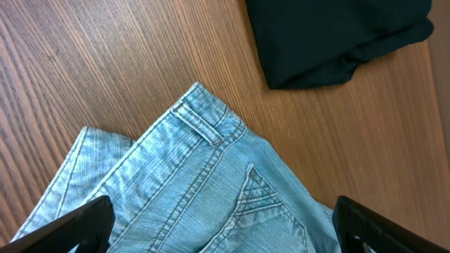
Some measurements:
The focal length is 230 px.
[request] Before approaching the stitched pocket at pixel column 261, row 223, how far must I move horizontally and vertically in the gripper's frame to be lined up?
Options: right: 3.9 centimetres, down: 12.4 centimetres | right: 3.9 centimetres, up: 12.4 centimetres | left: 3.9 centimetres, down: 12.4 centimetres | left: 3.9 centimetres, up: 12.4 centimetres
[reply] right: 3.9 centimetres, down: 12.4 centimetres
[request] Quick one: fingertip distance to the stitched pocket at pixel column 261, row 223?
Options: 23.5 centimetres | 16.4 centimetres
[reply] 16.4 centimetres
